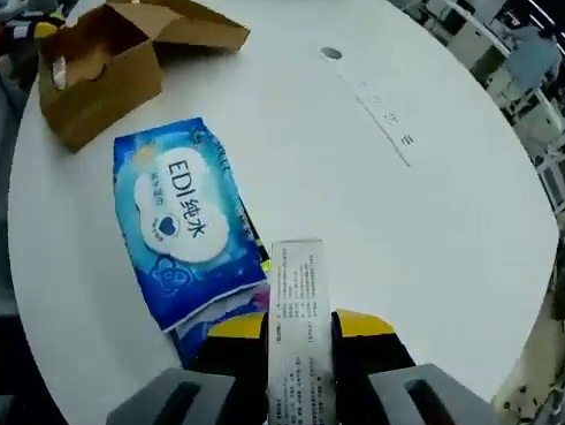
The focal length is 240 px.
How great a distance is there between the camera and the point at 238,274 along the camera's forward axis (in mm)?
184

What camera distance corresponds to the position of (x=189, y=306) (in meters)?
0.166

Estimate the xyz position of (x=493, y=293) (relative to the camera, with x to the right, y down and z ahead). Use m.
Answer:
(0.338, 0.136, 0.267)

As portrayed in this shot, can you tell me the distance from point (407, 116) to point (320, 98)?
15.8 cm

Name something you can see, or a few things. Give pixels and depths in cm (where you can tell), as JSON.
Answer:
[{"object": "white bench", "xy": [426, 211], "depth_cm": 28.6}, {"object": "flat white packet", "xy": [300, 349], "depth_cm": 8.8}, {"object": "shoe box", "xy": [104, 55]}]

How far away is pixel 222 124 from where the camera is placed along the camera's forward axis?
27.3 centimetres

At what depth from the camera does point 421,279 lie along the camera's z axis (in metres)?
0.253

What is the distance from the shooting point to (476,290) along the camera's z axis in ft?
0.862

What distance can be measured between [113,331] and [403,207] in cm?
35.9

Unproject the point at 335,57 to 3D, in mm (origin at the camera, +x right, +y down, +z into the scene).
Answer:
(91, -281, 367)

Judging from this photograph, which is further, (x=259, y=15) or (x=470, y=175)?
(x=259, y=15)

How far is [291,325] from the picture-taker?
3.68 inches

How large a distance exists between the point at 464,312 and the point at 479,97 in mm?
619

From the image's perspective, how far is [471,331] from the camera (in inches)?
9.47

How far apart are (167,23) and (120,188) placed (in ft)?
0.622

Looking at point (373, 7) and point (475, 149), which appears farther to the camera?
point (373, 7)

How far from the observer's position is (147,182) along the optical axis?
19.3cm

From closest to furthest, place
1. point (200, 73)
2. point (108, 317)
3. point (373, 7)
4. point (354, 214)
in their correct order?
point (108, 317), point (354, 214), point (200, 73), point (373, 7)
